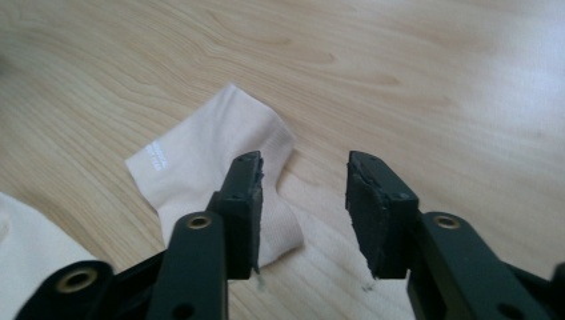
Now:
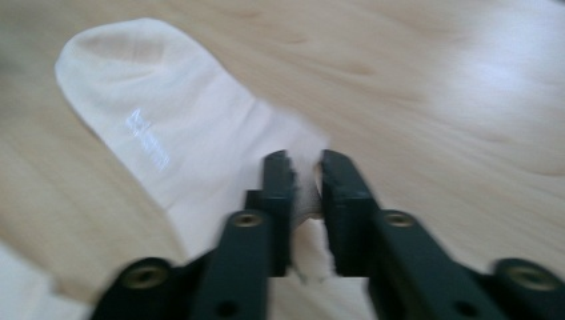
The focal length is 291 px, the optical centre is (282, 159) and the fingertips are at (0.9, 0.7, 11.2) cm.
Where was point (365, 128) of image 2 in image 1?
[397, 132]
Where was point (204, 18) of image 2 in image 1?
[241, 48]
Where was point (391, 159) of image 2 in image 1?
[425, 160]
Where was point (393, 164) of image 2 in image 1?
[428, 165]
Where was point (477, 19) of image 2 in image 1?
[500, 28]
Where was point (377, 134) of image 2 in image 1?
[409, 136]
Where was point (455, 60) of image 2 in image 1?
[481, 66]
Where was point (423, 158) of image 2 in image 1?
[458, 157]
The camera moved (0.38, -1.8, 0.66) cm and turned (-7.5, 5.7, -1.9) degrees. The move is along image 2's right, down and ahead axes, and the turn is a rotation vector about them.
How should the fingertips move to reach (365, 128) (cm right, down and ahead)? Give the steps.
In image 1: (397, 132)
Lens distortion: small
Without the rotation = (397, 132) rotated by (7.5, -5.7, 1.9) degrees = (368, 98)
Parallax in y = 98 - 128 = -30 px
Pixels from centre = 98 - 159 = -61 px
Depth = (focal length * move down - pixels from centre * move ahead) / parallax = (291 * (-1.8) - (-61) * 0.66) / (-30) = (-523.8 - (-40.26)) / (-30) = -483.54 / (-30) = 16.1 cm
Right of the camera = (x - centre x) * depth / focal length = (365 - 282) * 16.1 / 291 = 4.6 cm
Down from the camera = (y - centre y) * depth / focal length = (128 - 159) * 16.1 / 291 = -1.7 cm
From the fingertips = (right, down, depth) - fingertips = (4.6, -1.7, 16.1) - (0.9, 0.7, 11.2) = (3.7, -2.4, 4.9) cm
Between the fingers? no
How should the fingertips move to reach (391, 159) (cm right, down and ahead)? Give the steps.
In image 1: (425, 160)
Lens distortion: small
Without the rotation = (425, 160) rotated by (7.5, -5.7, 1.9) degrees = (392, 127)
Parallax in y = 127 - 159 = -32 px
Pixels from centre = 127 - 159 = -32 px
Depth = (focal length * move down - pixels from centre * move ahead) / parallax = (291 * (-1.8) - (-32) * 0.66) / (-32) = (-523.8 - (-21.12)) / (-32) = -502.68 / (-32) = 15.7 cm
Right of the camera = (x - centre x) * depth / focal length = (391 - 282) * 15.7 / 291 = 5.9 cm
Down from the camera = (y - centre y) * depth / focal length = (159 - 159) * 15.7 / 291 = 0.0 cm
From the fingertips = (right, down, depth) - fingertips = (5.9, 0.0, 15.7) - (0.9, 0.7, 11.2) = (5.0, -0.7, 4.5) cm
Between the fingers? no
